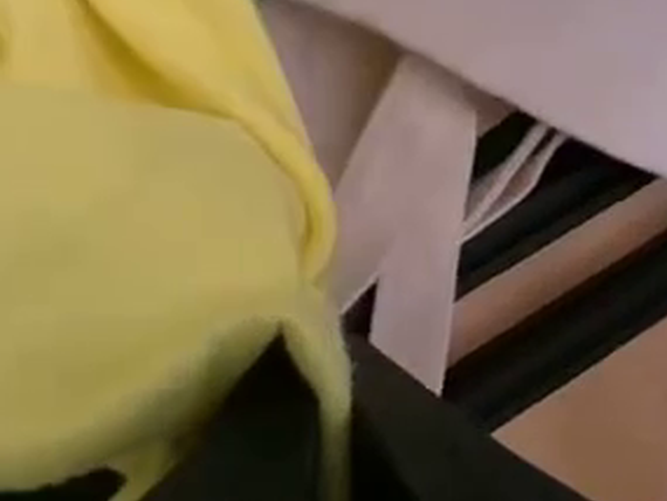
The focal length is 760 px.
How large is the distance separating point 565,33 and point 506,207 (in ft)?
0.184

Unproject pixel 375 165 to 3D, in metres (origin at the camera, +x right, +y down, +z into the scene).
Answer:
(0.012, -0.025, 0.227)

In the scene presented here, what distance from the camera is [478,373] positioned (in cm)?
27.5

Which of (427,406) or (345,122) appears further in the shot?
(345,122)

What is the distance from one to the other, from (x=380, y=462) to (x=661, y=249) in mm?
270

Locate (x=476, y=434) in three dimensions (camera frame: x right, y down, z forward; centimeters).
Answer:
(1.3, 1.7, 7.3)

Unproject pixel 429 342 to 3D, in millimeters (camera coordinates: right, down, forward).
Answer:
(28, 28, 233)

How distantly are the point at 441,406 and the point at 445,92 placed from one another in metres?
0.166

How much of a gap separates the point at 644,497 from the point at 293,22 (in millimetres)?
259

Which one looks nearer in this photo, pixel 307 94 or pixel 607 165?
pixel 307 94

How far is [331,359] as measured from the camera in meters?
0.091

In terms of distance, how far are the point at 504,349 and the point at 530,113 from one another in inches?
3.46

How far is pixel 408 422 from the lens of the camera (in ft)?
0.249

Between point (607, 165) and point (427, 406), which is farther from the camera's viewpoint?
point (607, 165)

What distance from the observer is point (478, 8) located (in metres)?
0.225

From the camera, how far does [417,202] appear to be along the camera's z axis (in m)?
0.230

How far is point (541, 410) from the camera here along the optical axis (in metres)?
0.295

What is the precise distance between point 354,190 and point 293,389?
148 mm

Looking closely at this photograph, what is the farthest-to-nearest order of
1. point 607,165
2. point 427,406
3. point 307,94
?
point 607,165 → point 307,94 → point 427,406

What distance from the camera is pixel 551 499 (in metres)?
0.063

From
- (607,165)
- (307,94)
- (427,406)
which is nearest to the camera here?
(427,406)

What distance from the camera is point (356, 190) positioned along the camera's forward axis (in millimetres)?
227

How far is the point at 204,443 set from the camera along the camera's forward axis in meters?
0.069
